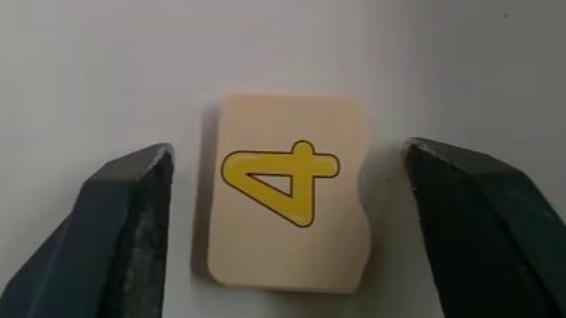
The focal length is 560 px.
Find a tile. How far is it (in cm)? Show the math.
Pixel: (289, 229)
Edge pixels: (287, 289), (295, 97)
Size in pixels = √((295 − 287)² + (289 − 97)²) = 192 px
True size ≈ 3.5 cm
Distance from the camera = focal length × true size ÷ size in pixels = 560 × 3.5 ÷ 192 = 10.2 cm
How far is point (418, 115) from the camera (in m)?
0.106
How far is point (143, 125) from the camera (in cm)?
10.6
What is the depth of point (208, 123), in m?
0.106
